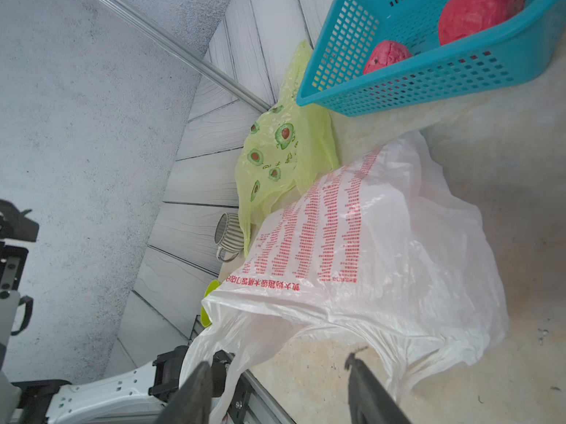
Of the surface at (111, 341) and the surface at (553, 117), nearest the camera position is the surface at (553, 117).
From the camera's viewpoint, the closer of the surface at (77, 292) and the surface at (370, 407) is the surface at (370, 407).
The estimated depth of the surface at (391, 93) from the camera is 34.2 centimeters.
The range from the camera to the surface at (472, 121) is 27.9 centimeters.
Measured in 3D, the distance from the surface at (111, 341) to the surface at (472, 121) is 97.1 centimeters.
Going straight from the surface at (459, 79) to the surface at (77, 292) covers 92.5 centimeters.
